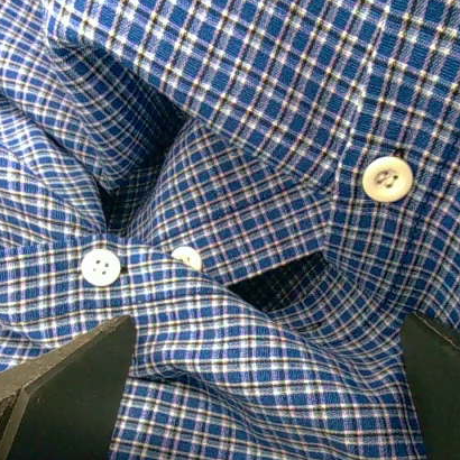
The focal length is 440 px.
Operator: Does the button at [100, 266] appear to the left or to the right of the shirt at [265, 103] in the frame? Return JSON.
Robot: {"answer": "left"}
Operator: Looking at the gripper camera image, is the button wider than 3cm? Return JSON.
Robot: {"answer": false}
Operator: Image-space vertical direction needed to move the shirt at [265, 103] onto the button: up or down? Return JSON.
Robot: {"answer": "down"}
